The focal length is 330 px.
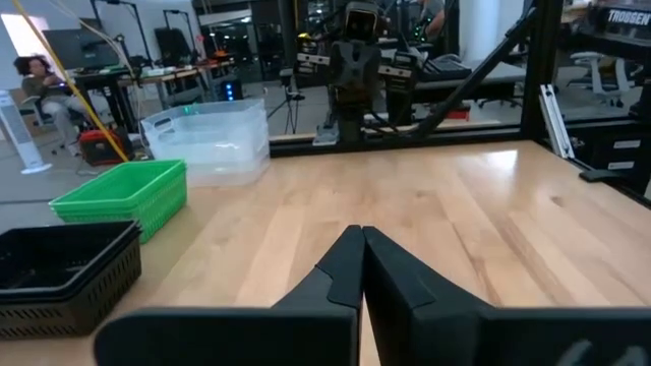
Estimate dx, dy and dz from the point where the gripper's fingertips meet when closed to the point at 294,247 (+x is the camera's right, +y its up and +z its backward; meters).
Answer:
(-0.050, -0.054, -0.281)

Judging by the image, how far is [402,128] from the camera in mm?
819

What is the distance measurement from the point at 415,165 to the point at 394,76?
6.53 inches

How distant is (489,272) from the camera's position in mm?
314

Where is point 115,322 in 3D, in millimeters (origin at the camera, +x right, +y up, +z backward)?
(-23, -15, -35)

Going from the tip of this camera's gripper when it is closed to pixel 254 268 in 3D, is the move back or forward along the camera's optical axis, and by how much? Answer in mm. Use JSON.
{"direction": "forward", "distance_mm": 249}

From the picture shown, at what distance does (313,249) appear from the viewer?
0.38m

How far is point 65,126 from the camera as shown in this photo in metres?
4.12

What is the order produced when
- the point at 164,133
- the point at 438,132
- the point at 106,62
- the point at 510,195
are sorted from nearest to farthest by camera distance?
1. the point at 510,195
2. the point at 164,133
3. the point at 438,132
4. the point at 106,62

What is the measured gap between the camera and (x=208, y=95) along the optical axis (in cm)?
438.4

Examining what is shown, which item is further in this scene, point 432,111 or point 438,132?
point 438,132

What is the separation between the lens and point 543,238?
13.99 inches

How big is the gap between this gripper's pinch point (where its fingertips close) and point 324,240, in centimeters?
29.3

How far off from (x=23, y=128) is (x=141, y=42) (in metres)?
1.74

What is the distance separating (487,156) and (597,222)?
24.1 centimetres

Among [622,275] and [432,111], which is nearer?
[622,275]

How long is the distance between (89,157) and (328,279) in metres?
4.53

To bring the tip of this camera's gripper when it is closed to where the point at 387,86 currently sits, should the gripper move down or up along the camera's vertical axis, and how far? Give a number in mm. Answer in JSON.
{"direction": "up", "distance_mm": 173}

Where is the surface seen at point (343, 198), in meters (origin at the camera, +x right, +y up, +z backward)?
(0.022, -0.019, -0.498)

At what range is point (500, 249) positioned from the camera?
0.34 metres

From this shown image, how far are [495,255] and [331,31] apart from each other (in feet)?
1.29

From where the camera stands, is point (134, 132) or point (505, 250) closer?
point (505, 250)

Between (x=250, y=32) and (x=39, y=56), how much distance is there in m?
2.58

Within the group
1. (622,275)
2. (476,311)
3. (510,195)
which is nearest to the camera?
(476,311)

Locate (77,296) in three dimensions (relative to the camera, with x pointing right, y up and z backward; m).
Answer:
(-0.207, -0.091, -0.269)

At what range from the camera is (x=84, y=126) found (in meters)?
4.24

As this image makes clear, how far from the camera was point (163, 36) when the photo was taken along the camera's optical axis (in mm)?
4007
